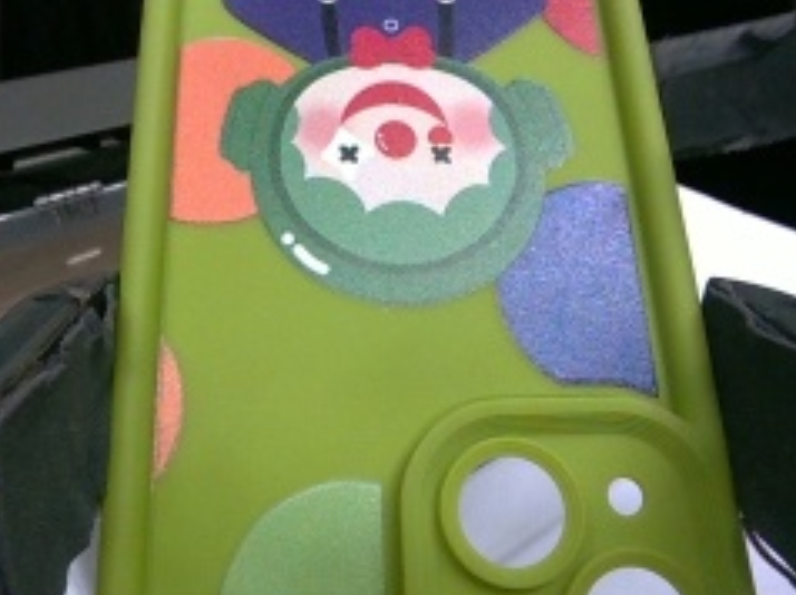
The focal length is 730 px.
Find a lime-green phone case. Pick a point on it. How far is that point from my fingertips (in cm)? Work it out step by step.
Where the fingertips would meet: at (403, 342), depth ≈ 11.4 cm
Lime-green phone case: at (423, 472), depth ≈ 7.9 cm
Forward = object depth − fingertip depth = 7.9 − 11.4 = -3.5 cm
Right of the fingertips ≈ -0.1 cm
Down from the fingertips ≈ 1.2 cm
Straight-line distance = √(forward² + right² + down²) = √((-3.5)² + (-0.1)² + 1.2²) = 3.7 cm
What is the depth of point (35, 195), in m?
1.886
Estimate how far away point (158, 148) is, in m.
0.093
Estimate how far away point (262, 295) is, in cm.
8.7
